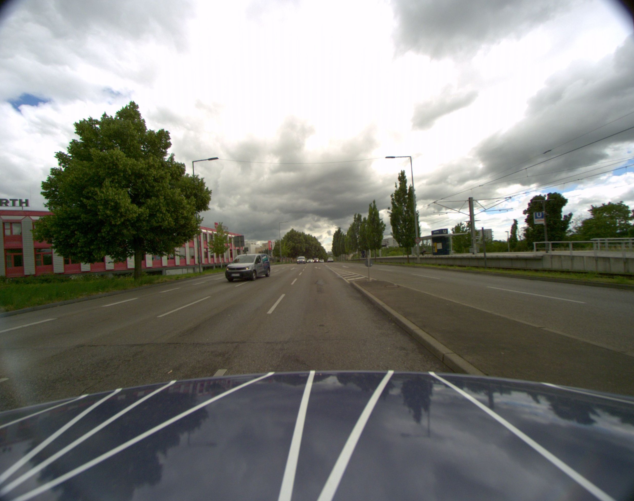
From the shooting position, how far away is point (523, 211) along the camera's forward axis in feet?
142

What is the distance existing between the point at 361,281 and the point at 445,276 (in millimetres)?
5315

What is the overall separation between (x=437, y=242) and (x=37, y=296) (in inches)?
1467

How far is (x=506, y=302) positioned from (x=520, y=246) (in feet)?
205

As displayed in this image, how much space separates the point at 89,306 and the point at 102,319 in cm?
375

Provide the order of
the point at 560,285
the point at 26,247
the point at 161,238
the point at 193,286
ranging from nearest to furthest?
the point at 560,285, the point at 193,286, the point at 161,238, the point at 26,247

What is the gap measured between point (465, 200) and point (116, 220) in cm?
3070

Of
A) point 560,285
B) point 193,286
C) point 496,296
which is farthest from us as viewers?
point 193,286

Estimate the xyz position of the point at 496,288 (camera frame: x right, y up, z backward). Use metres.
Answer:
(7.26, -1.57, -9.46)

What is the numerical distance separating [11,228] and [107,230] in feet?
84.6

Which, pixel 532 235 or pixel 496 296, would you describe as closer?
pixel 496 296

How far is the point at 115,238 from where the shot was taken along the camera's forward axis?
14.4 m

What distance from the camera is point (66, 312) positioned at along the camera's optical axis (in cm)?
805

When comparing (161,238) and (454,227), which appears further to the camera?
(454,227)

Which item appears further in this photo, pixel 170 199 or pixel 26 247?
pixel 26 247

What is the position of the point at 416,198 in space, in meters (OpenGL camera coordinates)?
(11.15, 5.79, -26.38)

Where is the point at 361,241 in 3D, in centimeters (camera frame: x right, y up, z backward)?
(817, 165, -4247)

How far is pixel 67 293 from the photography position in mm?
10155

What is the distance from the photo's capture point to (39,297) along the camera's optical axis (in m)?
9.11

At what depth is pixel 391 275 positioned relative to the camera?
1615cm

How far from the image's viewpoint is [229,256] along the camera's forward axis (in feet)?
174

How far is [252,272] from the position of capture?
1456 cm

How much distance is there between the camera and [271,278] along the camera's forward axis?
16894mm
